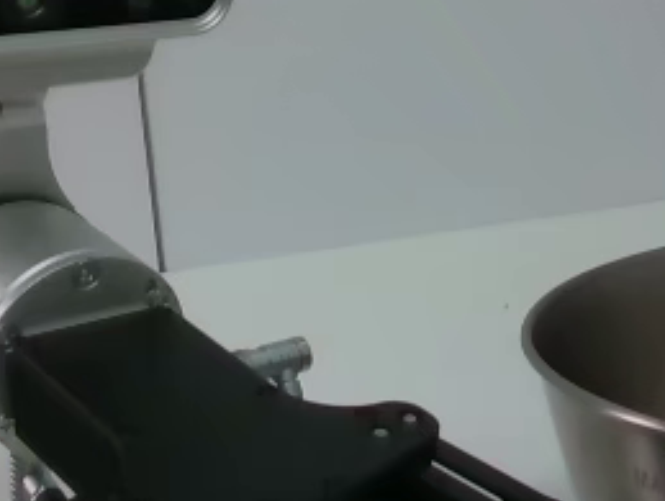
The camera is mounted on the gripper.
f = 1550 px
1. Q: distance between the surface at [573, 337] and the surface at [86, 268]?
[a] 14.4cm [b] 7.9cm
a
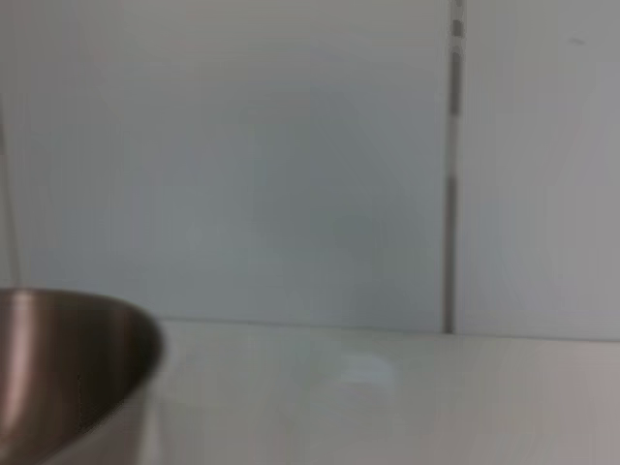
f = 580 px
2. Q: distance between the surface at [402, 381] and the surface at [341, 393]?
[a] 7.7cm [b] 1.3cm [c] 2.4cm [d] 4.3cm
d
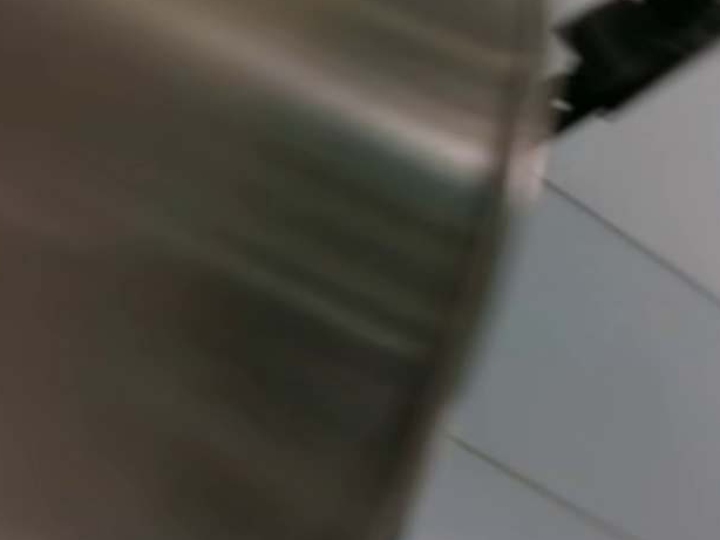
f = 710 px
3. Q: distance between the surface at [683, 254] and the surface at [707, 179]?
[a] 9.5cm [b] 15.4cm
a
